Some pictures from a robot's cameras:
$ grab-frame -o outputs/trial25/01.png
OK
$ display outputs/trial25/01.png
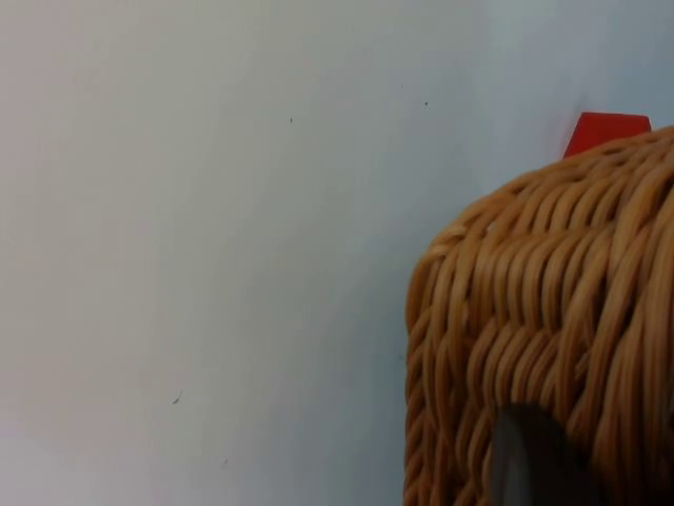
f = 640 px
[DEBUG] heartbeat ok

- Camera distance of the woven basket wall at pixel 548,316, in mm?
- 110 millimetres.
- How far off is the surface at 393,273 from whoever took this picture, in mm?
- 358 millimetres.
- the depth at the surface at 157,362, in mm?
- 254 millimetres.
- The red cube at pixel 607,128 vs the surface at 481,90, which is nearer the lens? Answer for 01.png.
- The surface at 481,90.
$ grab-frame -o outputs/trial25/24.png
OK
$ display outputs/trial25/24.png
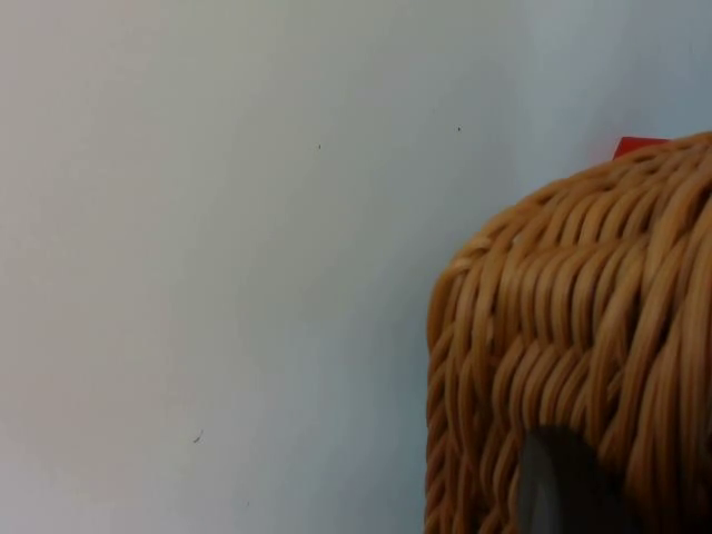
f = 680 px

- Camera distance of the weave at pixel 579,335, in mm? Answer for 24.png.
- 110 millimetres.
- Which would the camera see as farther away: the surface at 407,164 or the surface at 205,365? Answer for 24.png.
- The surface at 407,164.
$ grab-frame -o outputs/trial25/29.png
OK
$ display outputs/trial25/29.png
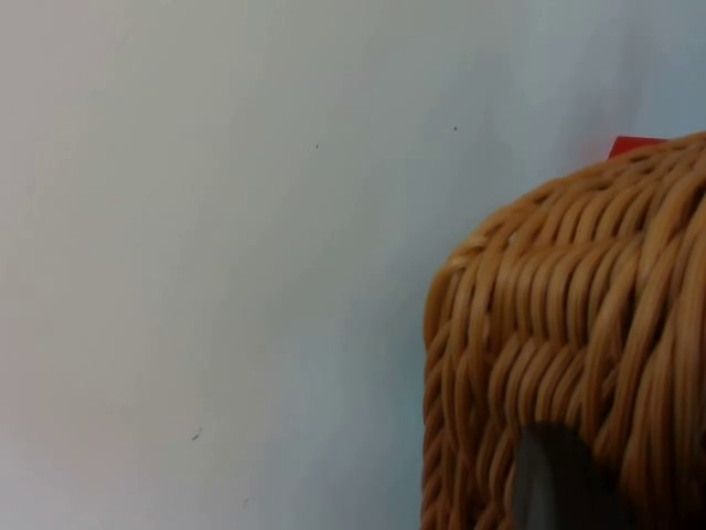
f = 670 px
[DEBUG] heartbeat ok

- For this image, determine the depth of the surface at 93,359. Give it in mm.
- 230 millimetres.
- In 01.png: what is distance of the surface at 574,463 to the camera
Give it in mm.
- 93 millimetres.
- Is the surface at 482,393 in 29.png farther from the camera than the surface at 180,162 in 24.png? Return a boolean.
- False
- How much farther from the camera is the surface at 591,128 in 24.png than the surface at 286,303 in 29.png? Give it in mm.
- 182 millimetres.
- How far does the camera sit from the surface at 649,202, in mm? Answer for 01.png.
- 105 millimetres.
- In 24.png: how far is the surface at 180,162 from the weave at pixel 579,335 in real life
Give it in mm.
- 171 millimetres.
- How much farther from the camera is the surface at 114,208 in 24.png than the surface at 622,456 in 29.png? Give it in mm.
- 127 millimetres.
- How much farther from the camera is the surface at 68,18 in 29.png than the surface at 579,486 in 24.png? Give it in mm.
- 114 millimetres.
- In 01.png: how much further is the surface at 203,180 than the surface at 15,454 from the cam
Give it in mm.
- 36 millimetres.
